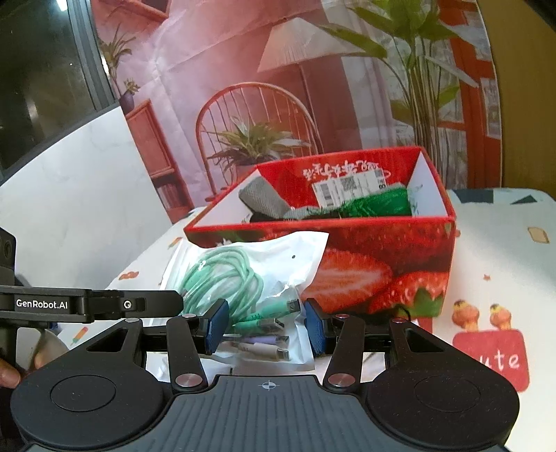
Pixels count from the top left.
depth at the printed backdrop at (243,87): 27.4 inches.
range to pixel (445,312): 10.3 inches.
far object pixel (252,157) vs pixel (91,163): Pixel (91,163).
